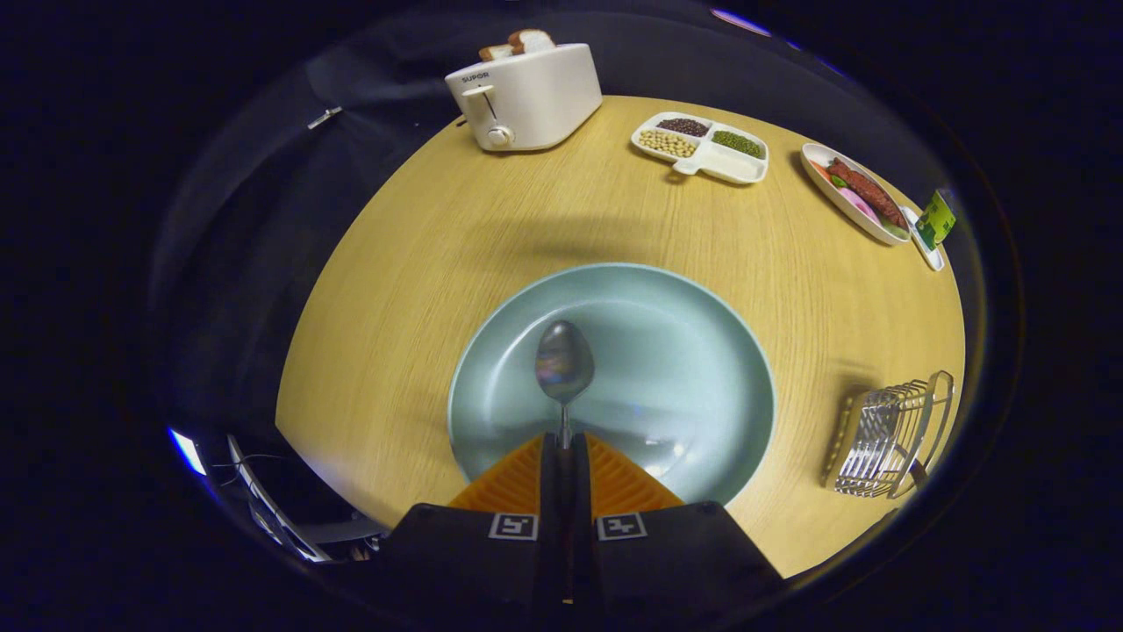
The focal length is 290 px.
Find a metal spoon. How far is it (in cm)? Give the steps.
Pixel: (563, 361)
Opposite edges: (543, 391), (593, 373)
Span in the image = sqrt((593 - 543)^2 + (391 - 373)^2) = 53 px
Real span: about 3.3 cm
Distance = focal length * real span / span in the image = 290 * 3.3 / 53 = 18.1 cm
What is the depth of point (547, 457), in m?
0.12
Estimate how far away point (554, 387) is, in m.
0.17
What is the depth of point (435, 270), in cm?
25.5
